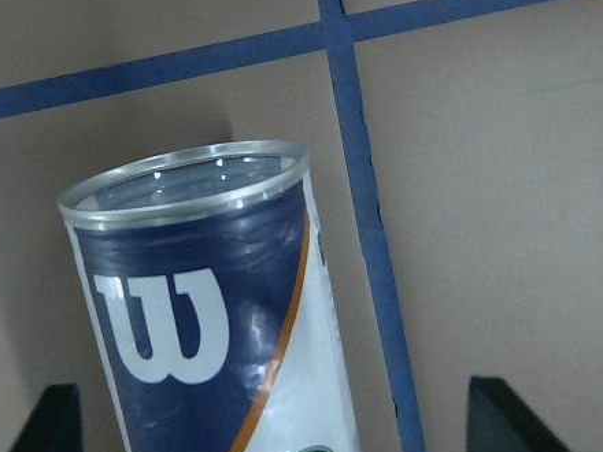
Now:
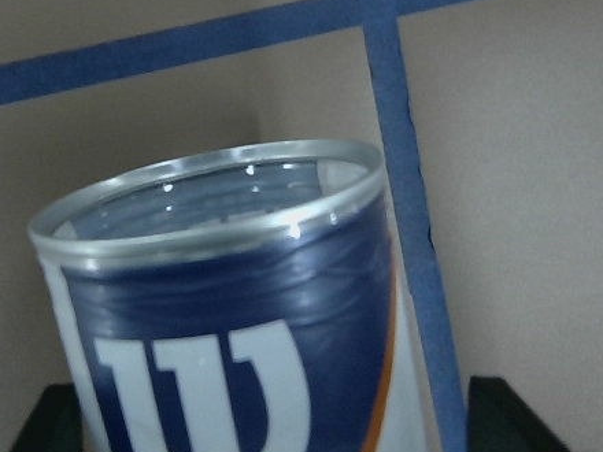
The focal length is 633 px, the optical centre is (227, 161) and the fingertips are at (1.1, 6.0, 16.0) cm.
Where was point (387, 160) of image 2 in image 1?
[345, 153]
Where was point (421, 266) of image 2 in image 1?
[371, 235]
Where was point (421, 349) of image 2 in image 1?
[371, 300]
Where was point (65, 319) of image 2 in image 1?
[79, 262]
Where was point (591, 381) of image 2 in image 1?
[509, 330]
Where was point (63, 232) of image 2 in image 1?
[82, 205]
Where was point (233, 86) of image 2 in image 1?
[224, 97]
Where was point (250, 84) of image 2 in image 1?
[238, 95]
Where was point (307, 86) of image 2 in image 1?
[282, 97]
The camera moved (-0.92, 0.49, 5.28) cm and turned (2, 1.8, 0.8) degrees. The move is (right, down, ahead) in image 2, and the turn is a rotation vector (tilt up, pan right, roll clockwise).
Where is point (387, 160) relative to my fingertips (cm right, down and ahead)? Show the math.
Match in image 1: (345, 153)
Lens distortion: small
Corrected for the turn = (345, 153) rotated by (-2, -1.8, -0.8) degrees = (325, 174)
Shift in x = 325 - 387 = -62 px
Pixels from centre = 325 - 227 = 98 px
Depth = (focal length × move right - pixels from centre × move ahead) / shift = (633 × (-0.92) - 98 × 5.28) / (-62) = (-582.36 - 517.44) / (-62) = -1099.8 / (-62) = 17.7 cm
Right of the camera = (x - centre x) × depth / focal length = (387 - 227) × 17.7 / 633 = 4.5 cm
Down from the camera = (y - centre y) × depth / focal length = (160 - 161) × 17.7 / 633 = 0.0 cm
From the fingertips = (right, down, depth) - fingertips = (4.5, 0.0, 17.7) - (1.1, 6.0, 16.0) = (3.4, -6.0, 1.7) cm
If I closed now, would that point be between the fingertips? no
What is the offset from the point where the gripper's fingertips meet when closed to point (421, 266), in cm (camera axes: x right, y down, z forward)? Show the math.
Match in image 1: (371, 235)
Lens distortion: small
Corrected for the turn = (371, 235) rotated by (-2, -1.8, -0.8) degrees = (352, 255)
Shift in x = 352 - 421 = -69 px
Pixels from centre = 352 - 227 = 125 px
Depth = (focal length × move right - pixels from centre × move ahead) / shift = (633 × (-0.92) - 125 × 5.28) / (-69) = (-582.36 - 660) / (-69) = -1242.36 / (-69) = 18.0 cm
Right of the camera = (x - centre x) × depth / focal length = (421 - 227) × 18.0 / 633 = 5.5 cm
Down from the camera = (y - centre y) × depth / focal length = (266 - 161) × 18.0 / 633 = 3.0 cm
From the fingertips = (right, down, depth) - fingertips = (5.5, 3.0, 18.0) - (1.1, 6.0, 16.0) = (4.4, -3.0, 2.0) cm
If I closed now, would that point be between the fingertips? no
